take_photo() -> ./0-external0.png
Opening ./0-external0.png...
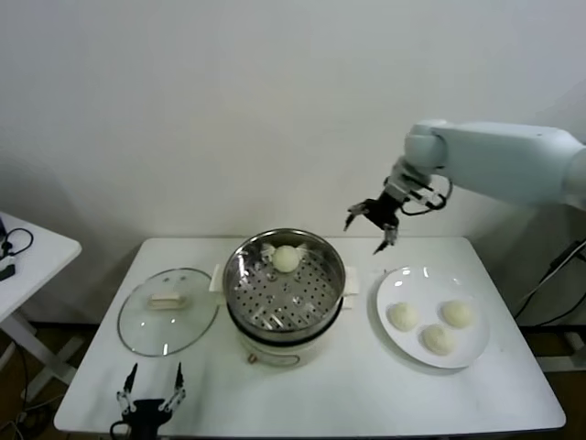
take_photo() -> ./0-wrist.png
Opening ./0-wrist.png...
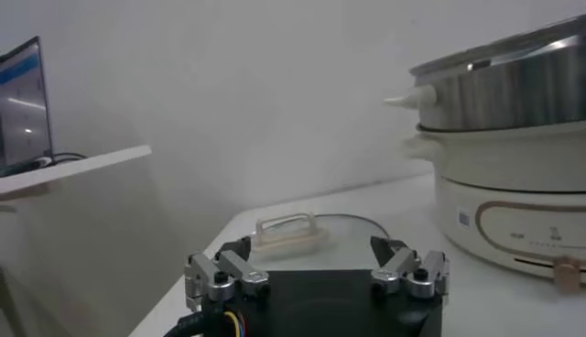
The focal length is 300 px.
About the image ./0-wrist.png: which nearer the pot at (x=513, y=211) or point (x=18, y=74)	pot at (x=513, y=211)
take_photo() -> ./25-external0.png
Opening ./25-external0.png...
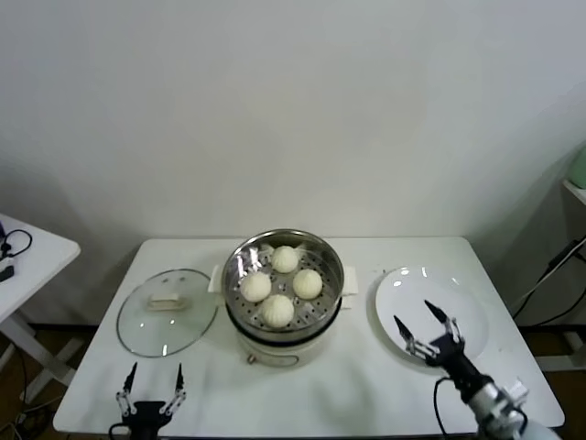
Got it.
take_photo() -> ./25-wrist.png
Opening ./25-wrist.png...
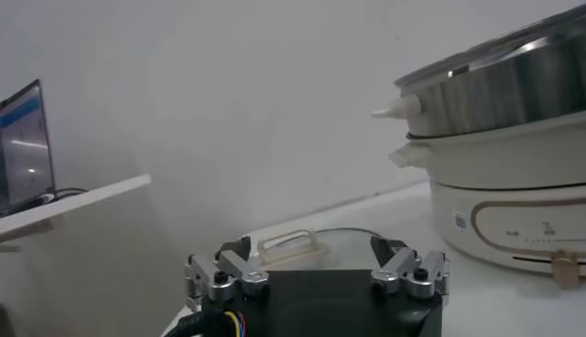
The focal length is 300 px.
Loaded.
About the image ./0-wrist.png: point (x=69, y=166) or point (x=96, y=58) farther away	point (x=96, y=58)
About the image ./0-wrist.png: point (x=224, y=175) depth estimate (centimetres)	76.1
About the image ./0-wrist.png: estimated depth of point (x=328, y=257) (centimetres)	42.2
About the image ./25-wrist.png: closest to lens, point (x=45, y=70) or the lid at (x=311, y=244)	lid at (x=311, y=244)
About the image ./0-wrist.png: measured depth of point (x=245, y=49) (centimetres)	68.5
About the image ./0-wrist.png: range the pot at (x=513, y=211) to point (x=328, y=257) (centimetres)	23.0
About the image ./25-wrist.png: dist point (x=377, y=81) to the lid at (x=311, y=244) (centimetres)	40.2
